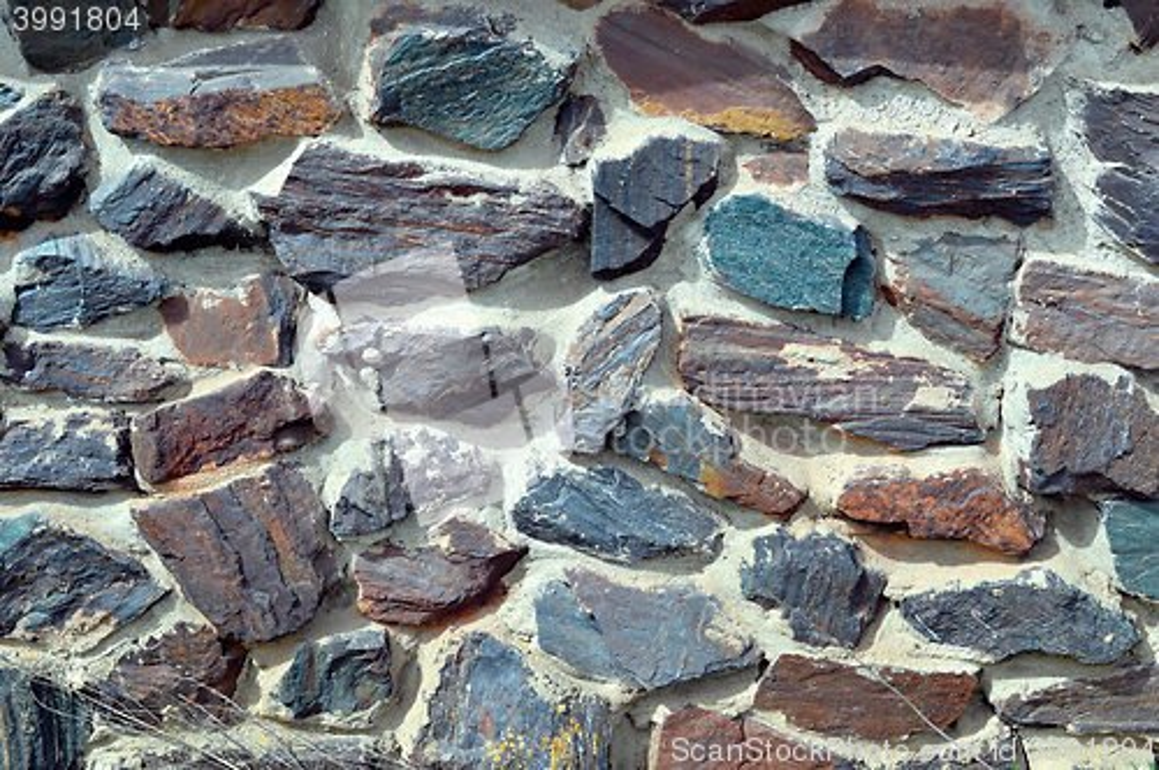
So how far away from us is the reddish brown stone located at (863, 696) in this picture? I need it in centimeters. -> The camera is 121.0 cm from the reddish brown stone located at (863, 696).
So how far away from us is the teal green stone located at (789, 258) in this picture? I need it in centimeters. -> The camera is 117.9 cm from the teal green stone located at (789, 258).
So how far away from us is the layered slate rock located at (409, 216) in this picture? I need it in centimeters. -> The camera is 117.1 cm from the layered slate rock located at (409, 216).
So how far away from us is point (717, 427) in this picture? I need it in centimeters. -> The camera is 119.3 cm from point (717, 427).
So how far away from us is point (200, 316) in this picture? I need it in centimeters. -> The camera is 118.9 cm from point (200, 316).
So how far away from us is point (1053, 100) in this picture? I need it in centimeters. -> The camera is 117.5 cm from point (1053, 100).
